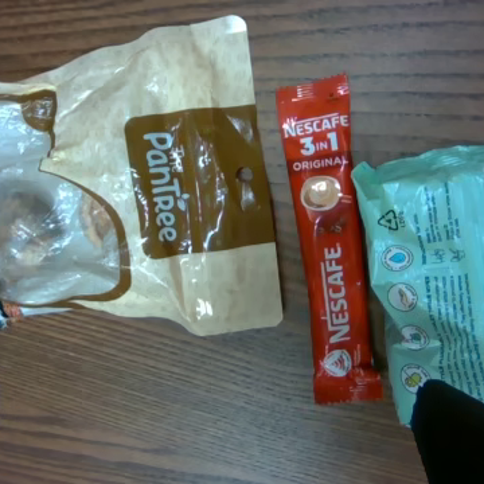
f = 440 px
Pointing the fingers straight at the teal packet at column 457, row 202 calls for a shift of 104 mm right and 10 mm up.
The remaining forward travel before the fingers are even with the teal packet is 101 mm.
